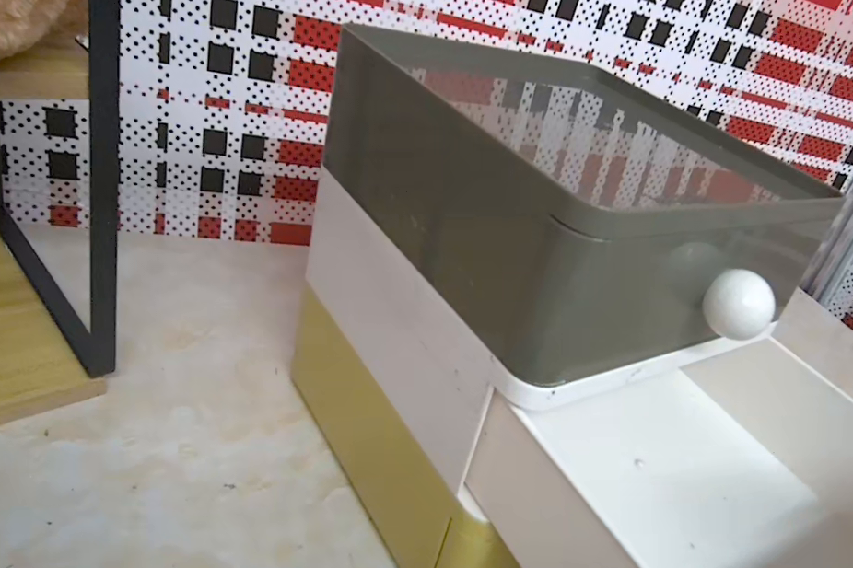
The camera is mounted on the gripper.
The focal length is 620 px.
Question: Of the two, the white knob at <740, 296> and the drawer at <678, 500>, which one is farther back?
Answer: drawer

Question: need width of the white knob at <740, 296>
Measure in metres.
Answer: 0.029

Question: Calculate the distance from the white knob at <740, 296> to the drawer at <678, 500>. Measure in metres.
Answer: 0.105

